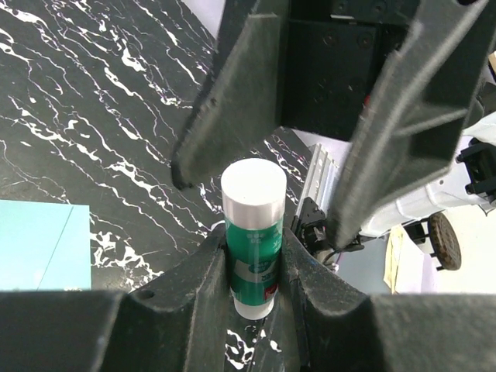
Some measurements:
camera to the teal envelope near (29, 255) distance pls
Approximately 33.9 centimetres.

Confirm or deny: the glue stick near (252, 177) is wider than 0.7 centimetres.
Yes.

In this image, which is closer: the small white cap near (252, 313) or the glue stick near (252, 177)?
The glue stick.

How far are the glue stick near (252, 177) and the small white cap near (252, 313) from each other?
Approximately 5.6 centimetres.

